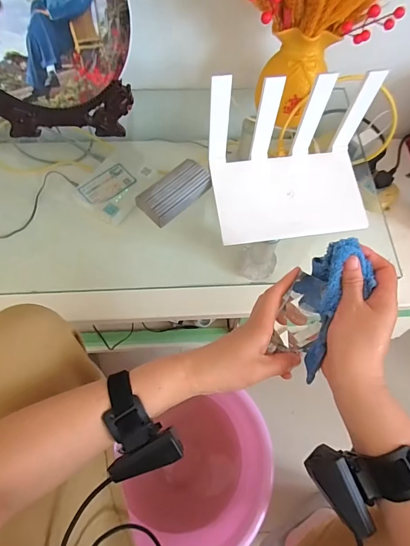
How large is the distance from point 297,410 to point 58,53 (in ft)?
2.796

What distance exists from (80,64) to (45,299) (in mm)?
392

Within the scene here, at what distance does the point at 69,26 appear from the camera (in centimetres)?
48.0

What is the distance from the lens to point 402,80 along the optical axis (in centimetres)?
69.2

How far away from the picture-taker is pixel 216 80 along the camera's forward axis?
0.434 meters

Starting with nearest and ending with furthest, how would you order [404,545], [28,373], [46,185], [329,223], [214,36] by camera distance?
[404,545]
[28,373]
[329,223]
[214,36]
[46,185]

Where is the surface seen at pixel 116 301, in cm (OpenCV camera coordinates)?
(-17.4, 5.6, 69.0)

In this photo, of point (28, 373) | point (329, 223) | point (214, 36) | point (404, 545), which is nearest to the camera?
point (404, 545)

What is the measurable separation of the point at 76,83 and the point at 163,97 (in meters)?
0.191

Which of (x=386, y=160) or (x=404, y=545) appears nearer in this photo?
(x=404, y=545)

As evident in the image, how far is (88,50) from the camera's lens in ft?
1.642

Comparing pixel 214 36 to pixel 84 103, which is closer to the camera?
pixel 84 103

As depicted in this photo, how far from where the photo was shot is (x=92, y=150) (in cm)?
71.2

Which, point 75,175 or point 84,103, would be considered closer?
point 84,103

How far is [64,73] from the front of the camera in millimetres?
522

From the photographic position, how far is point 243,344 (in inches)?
13.61

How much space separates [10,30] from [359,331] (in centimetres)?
58.1

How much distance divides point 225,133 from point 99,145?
329 mm

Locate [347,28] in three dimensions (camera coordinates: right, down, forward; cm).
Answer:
(19.7, -33.7, 48.3)

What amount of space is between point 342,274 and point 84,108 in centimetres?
46.5

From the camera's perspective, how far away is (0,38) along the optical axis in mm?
485

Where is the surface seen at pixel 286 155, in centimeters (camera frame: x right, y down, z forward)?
(13.2, -19.0, 56.4)

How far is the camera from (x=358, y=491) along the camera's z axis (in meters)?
0.297
